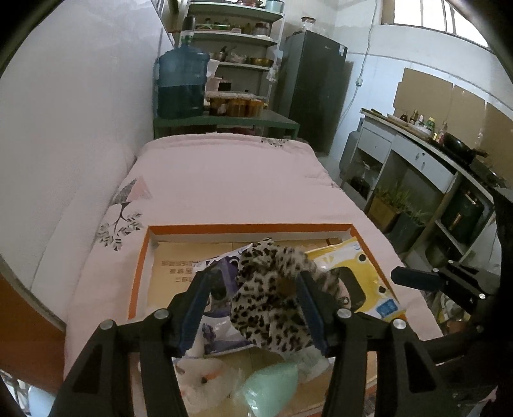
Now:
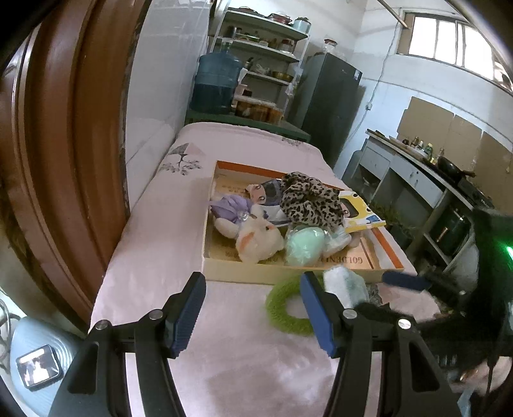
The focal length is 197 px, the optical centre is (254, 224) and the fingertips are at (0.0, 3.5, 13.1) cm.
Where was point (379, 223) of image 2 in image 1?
[395, 314]
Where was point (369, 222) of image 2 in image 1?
[381, 315]
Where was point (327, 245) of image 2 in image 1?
[307, 374]
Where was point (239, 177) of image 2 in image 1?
[187, 239]
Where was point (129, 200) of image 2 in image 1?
[49, 308]
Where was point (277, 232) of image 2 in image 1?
[223, 376]
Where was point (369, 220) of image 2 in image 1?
[381, 312]
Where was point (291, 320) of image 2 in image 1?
out of view
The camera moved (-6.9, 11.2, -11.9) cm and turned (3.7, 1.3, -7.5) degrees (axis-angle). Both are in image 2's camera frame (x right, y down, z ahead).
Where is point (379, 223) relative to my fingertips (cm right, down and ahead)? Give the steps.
Same point in image 1: (395, 314)
Lens distortion: too large to triangulate
Depth by eye ≈ 25.2 cm
Right of the camera ≈ 18.7 cm
Down from the camera ≈ -0.1 cm
Offset = (right, down, depth) − fingertips = (18.7, -0.1, 25.2) − (0.0, 3.5, 13.1) = (18.7, -3.6, 12.1) cm
Would the fingertips close on that exact spot? no
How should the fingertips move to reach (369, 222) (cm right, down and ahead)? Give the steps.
Same point in image 1: (381, 315)
Lens distortion: too large to triangulate
Depth by eye ≈ 25.4 cm
Right of the camera ≈ 16.9 cm
Down from the camera ≈ -0.3 cm
Offset = (right, down, depth) − fingertips = (16.9, -0.3, 25.4) − (0.0, 3.5, 13.1) = (16.9, -3.8, 12.3) cm
Would the fingertips close on that exact spot? no
